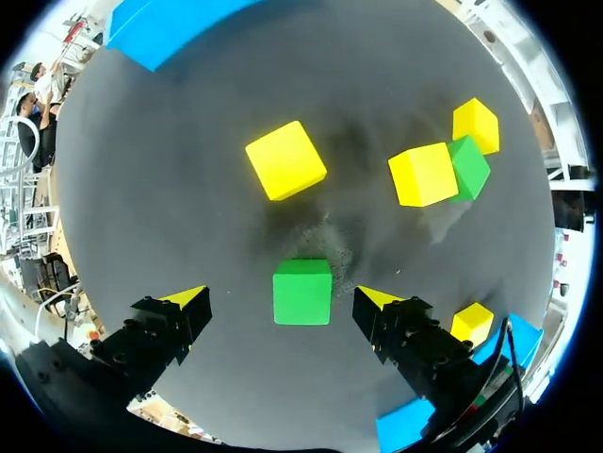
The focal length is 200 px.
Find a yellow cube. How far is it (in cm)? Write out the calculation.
Pixel: (285, 160)
Edge pixels: (257, 176), (314, 147)
Size in pixels = sqrt((314 - 257)^2 + (176 - 147)^2) = 64 px
Real size: about 3.0 cm
Distance = focal length * real size / size in pixels = 200 * 3.0 / 64 = 9.4 cm
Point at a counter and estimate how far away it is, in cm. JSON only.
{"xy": [170, 217], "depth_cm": 13.1}
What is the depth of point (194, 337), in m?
0.08
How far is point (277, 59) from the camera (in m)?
0.11
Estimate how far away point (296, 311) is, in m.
0.09
